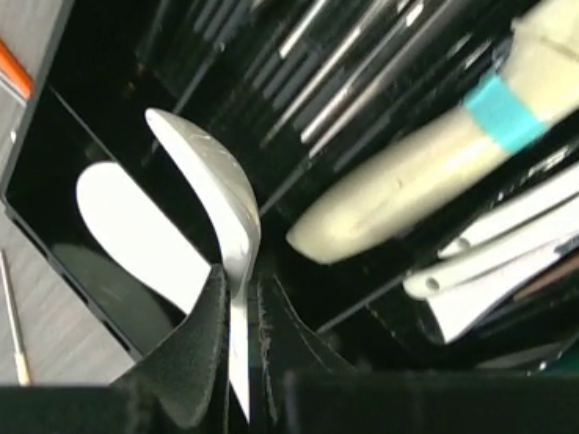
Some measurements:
The surface at 408,127 vs the surface at 18,378, which is nearer the lens?
The surface at 408,127
I need to know: is the surface at 463,337 over 0.5 m from the camera?
No
dist the surface at 233,303 to the surface at 408,127, in meters?
About 0.092 m
How far is the surface at 233,303 from where the picture was taken, in meters?
About 0.123 m
